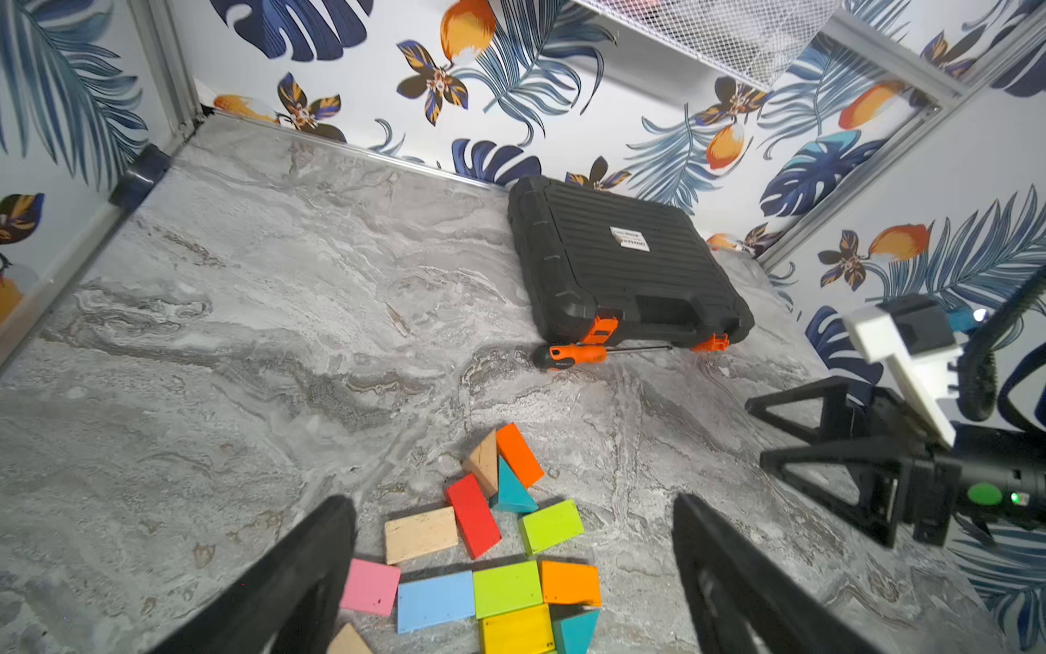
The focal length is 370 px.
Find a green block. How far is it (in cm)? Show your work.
Position in the image: (506, 587)
Opposite edges: (474, 596), (540, 582)
Apparent size = √((540 − 474)² + (596 − 582)²) = 67 px
True size ≈ 5.8 cm
Depth = focal length × true size ÷ apparent size = 370 × 5.8 ÷ 67 = 32.0 cm
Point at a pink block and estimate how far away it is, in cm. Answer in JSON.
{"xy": [372, 584], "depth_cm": 28.1}
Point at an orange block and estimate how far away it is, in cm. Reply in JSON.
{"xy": [521, 459], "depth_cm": 38.2}
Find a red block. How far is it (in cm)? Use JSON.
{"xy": [481, 532], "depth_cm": 32.9}
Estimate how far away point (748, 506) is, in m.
0.458
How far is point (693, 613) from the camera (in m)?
0.089
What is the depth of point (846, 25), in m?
0.542
